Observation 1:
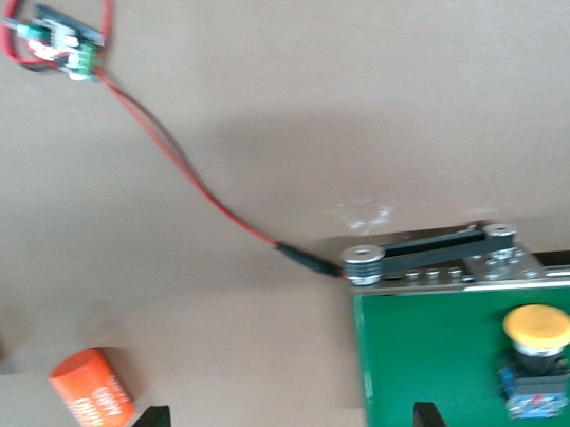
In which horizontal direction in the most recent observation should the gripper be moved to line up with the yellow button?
Right.

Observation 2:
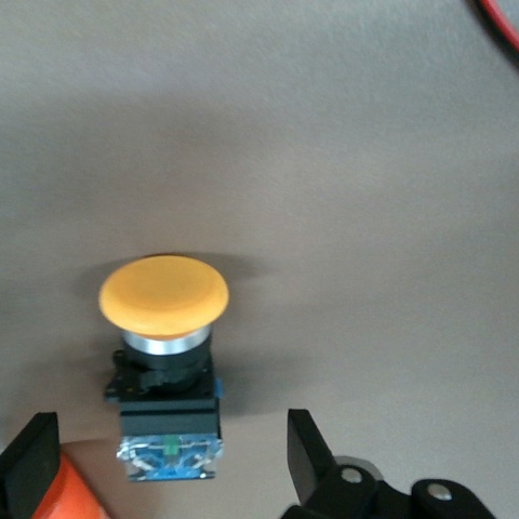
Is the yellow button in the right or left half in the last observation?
Left.

